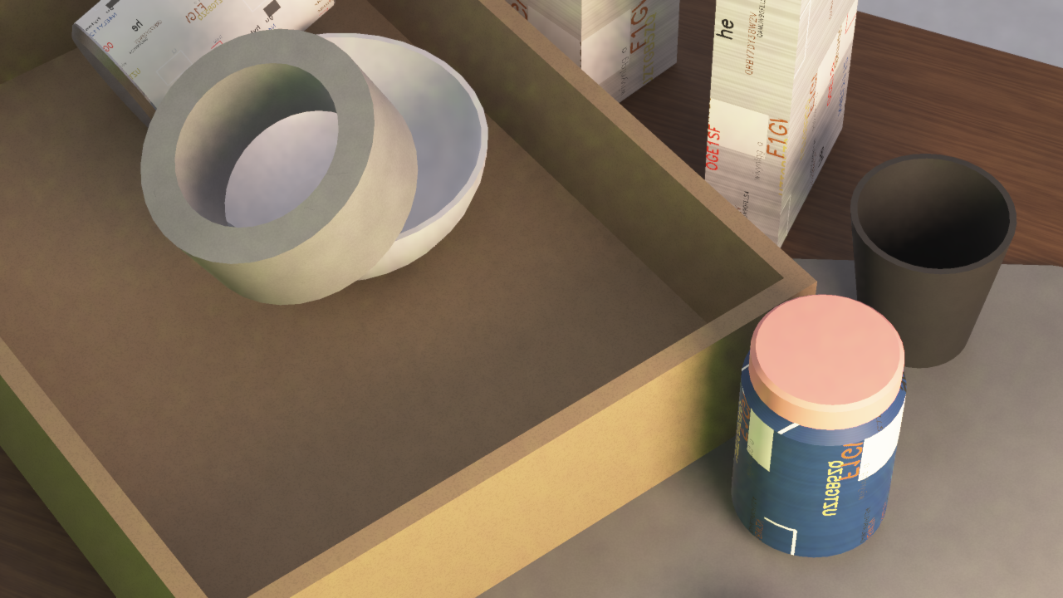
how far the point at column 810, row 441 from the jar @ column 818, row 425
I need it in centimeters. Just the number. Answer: 0.9
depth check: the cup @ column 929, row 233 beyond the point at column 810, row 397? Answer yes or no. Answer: yes
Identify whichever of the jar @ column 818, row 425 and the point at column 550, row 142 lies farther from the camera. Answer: point at column 550, row 142
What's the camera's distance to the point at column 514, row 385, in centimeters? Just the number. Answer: 108.7
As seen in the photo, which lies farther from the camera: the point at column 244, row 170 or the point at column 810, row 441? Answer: point at column 244, row 170
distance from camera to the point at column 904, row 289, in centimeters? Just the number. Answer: 104.7
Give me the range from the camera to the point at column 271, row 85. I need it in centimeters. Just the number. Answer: 106.1
